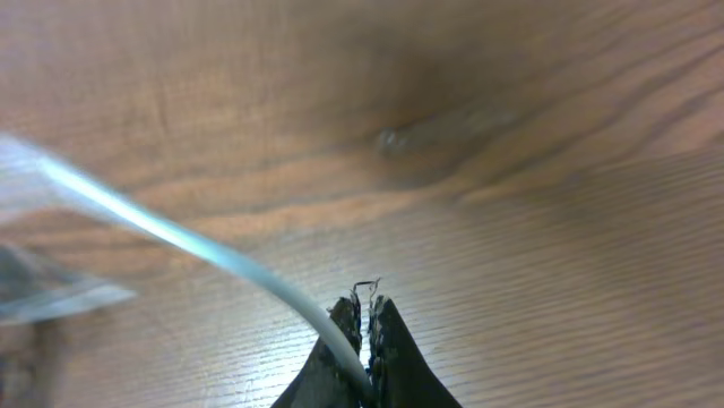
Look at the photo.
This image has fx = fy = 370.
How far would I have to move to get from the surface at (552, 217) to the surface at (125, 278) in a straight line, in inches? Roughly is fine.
Just about 10 inches.
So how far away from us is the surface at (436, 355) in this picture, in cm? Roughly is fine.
Depth: 21 centimetres.
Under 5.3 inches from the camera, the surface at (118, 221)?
No
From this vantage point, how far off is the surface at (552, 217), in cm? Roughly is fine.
Estimated at 21 centimetres.
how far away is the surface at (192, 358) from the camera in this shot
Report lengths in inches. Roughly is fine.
The camera is 9 inches from the surface at (192, 358).
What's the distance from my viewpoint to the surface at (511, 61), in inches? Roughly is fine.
Roughly 9 inches.
